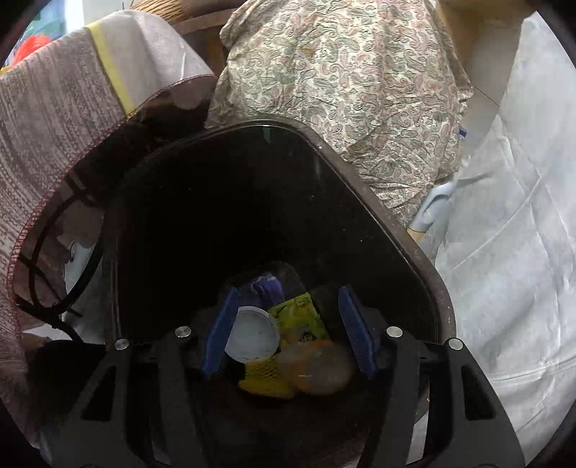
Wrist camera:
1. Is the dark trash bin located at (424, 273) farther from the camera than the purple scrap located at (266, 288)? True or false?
false
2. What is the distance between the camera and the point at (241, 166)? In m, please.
0.256 m
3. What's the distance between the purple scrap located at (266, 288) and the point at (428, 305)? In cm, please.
29.2 cm
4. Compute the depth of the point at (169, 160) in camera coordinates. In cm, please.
20.5 cm
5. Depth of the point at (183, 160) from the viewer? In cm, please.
21.7 cm
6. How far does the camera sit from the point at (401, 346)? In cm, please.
6.2 cm
